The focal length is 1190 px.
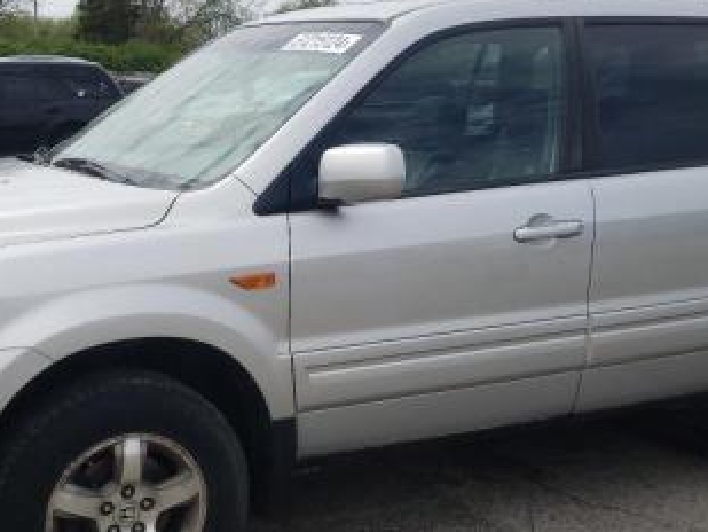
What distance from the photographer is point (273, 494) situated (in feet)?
11.9

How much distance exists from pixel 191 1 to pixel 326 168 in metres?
73.3

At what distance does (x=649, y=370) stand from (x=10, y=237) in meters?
2.29

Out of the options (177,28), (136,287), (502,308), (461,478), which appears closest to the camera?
(136,287)

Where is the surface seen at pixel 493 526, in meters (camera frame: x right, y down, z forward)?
(0.49, 0.92, 4.20)

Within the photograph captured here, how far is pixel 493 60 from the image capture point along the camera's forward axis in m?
4.01

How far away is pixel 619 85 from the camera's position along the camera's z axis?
4.23m

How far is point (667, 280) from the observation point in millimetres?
4211

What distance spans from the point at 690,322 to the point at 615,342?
0.35 m

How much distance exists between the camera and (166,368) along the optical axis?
11.5ft

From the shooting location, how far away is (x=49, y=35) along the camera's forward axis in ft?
242

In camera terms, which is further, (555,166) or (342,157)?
(555,166)

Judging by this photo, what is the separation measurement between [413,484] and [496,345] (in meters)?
0.98

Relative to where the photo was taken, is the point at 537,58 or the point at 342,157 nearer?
the point at 342,157

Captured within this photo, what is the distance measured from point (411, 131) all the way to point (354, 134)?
226mm

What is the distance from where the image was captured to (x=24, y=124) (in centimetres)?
1589

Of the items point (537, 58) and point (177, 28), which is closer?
point (537, 58)

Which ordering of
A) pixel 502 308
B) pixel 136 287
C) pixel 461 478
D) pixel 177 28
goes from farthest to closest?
1. pixel 177 28
2. pixel 461 478
3. pixel 502 308
4. pixel 136 287

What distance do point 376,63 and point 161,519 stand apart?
5.04 ft

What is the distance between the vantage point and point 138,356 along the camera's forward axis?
3.42 m

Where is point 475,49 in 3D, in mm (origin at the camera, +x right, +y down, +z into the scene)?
(398, -710, 3969)

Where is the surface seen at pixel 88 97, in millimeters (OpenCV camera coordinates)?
(-3603, -2279, 16228)

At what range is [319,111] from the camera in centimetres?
364
